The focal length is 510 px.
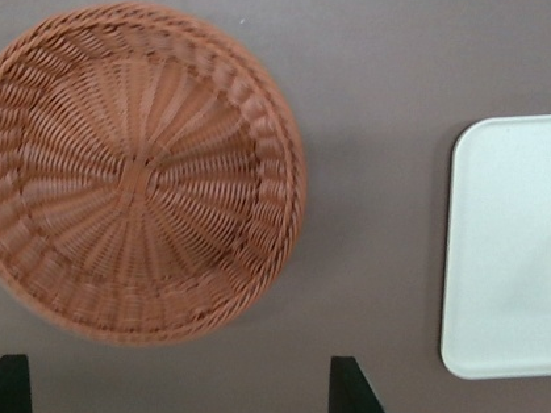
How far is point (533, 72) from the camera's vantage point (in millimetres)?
470

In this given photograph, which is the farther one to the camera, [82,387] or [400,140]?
[82,387]

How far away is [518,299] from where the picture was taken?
53.0cm

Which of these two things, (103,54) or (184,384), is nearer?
(103,54)

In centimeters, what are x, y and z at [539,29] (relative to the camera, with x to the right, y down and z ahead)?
(22.6, -15.2, 46.0)

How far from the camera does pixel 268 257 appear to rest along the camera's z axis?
0.445m

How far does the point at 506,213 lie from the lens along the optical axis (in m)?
0.503

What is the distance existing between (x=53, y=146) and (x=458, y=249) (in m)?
0.392

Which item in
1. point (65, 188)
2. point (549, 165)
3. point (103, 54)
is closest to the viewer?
point (103, 54)

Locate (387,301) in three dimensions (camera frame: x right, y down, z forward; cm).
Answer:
(11.0, 9.5, 52.3)

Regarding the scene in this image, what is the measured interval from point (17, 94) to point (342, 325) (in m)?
0.375

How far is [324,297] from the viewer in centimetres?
51.7

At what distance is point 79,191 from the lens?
456 mm

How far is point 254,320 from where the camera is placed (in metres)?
0.518

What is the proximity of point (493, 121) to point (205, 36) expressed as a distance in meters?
0.268

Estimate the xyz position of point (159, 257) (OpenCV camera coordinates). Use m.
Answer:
(-0.111, 0.048, 0.479)

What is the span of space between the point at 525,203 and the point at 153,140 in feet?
1.147

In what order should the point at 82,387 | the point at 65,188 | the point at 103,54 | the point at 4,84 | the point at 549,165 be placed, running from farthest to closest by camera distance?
1. the point at 82,387
2. the point at 549,165
3. the point at 65,188
4. the point at 103,54
5. the point at 4,84

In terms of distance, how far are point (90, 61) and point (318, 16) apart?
20.0cm

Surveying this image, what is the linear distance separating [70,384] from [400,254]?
36.7cm

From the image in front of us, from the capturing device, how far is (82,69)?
424 millimetres

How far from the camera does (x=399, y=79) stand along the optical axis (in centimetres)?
46.2

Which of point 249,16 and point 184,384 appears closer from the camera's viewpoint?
point 249,16
